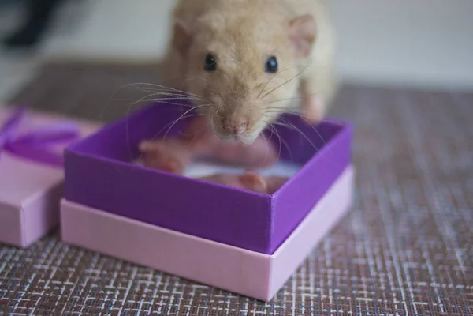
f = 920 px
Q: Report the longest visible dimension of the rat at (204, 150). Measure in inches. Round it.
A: 2 inches.
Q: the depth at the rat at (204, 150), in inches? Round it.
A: 15 inches.
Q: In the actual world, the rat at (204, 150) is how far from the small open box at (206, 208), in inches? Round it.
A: 3 inches.
